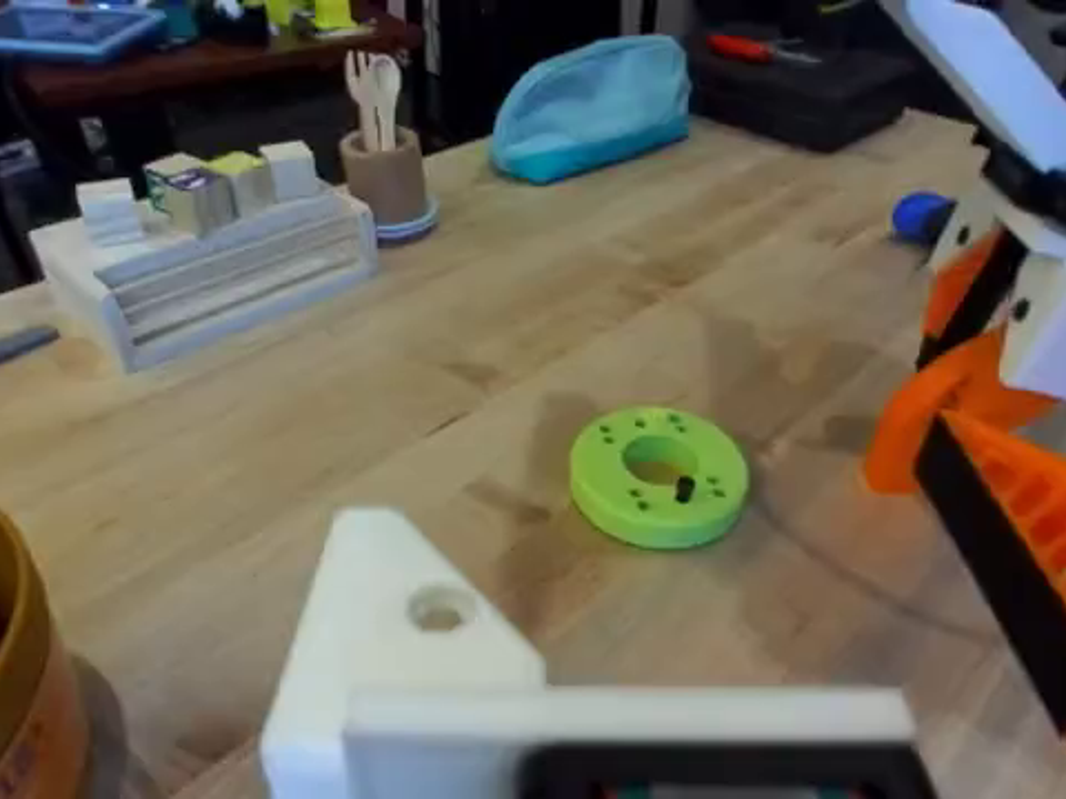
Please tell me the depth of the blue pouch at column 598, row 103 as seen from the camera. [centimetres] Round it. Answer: 72 centimetres
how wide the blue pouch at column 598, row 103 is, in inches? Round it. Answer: 4 inches
